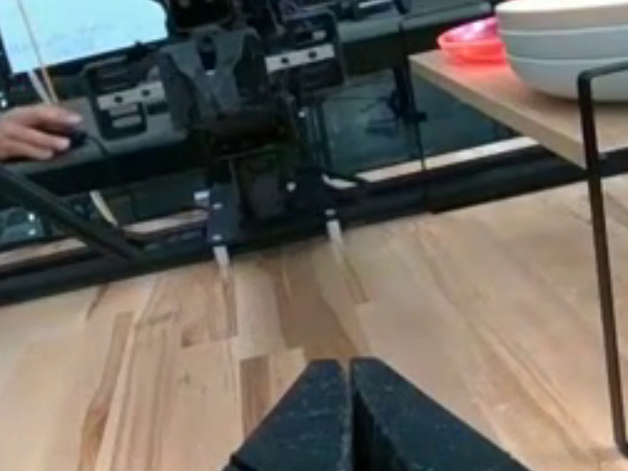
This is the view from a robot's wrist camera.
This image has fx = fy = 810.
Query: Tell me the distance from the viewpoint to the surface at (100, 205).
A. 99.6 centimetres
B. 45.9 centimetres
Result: A
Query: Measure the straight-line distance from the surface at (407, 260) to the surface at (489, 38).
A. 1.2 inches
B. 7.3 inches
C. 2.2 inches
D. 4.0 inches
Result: B
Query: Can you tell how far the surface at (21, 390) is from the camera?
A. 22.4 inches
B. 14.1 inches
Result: A
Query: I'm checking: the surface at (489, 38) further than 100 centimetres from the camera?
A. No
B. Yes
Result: A
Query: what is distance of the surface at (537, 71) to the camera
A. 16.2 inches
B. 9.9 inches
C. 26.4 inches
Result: A
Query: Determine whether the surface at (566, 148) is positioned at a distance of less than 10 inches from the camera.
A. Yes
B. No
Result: B
